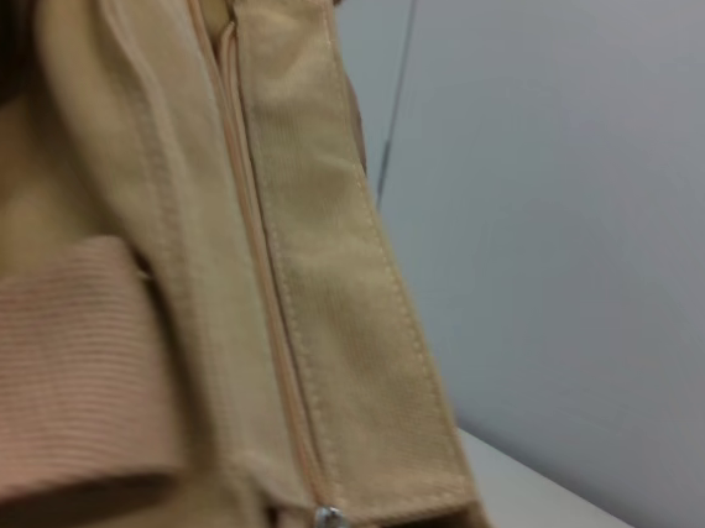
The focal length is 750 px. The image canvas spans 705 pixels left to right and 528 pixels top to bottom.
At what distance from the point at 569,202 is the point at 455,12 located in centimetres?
19.7

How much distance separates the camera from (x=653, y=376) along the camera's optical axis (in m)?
0.543

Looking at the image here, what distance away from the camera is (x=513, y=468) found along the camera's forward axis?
60.7 cm

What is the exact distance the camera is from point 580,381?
0.583 metres

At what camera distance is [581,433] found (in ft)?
1.922

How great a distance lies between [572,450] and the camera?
0.593m

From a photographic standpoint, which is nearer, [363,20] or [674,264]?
[674,264]

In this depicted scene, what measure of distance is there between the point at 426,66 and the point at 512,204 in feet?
0.510

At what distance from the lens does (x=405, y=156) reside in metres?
0.695

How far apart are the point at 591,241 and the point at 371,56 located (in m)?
0.288

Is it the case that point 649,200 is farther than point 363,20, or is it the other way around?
point 363,20

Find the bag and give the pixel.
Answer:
[95, 330]

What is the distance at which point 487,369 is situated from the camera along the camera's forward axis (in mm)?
643

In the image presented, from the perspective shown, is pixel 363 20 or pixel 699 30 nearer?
pixel 699 30

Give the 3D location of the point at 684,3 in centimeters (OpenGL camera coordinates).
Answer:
(22.6, 17.8, -51.4)

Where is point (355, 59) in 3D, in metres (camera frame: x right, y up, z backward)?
(0.003, 0.200, -0.733)

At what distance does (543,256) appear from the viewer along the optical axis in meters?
0.599

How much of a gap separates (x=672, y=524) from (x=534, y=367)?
0.147 metres
